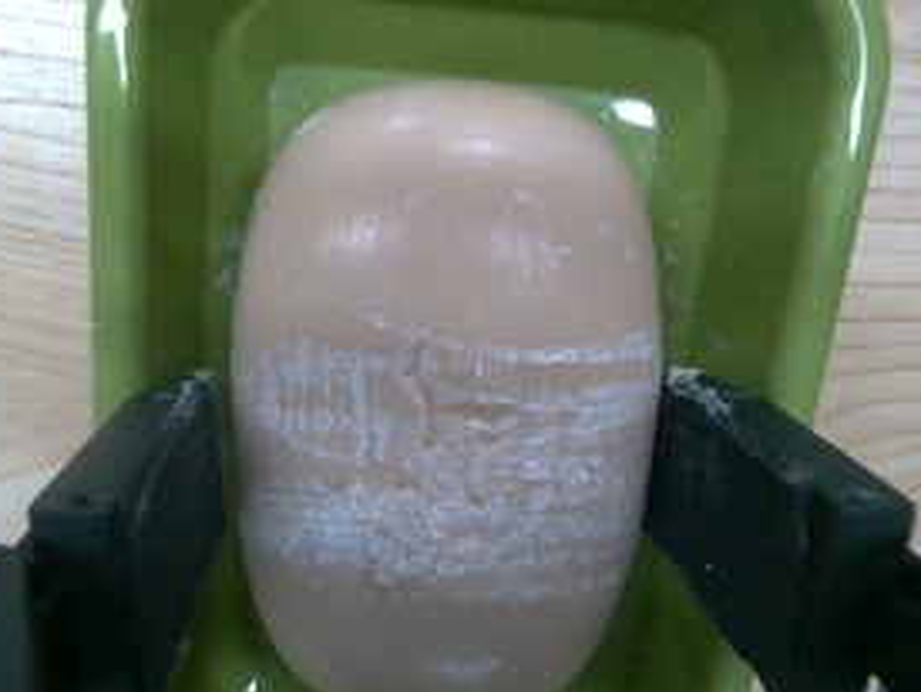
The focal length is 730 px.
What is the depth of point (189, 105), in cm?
8.9
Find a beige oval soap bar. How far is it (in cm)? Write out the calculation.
Pixel: (448, 310)
Opposite edges: (233, 403), (653, 403)
Size in pixels = 653 − 233 = 420 px
Actual size ≈ 4.5 cm
Depth = focal length × actual size / size in pixels = 730 × 4.5 / 420 = 7.8 cm
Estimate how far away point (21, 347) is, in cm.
12.5
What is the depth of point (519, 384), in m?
0.073
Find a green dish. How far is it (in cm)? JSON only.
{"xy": [731, 89], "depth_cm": 9.2}
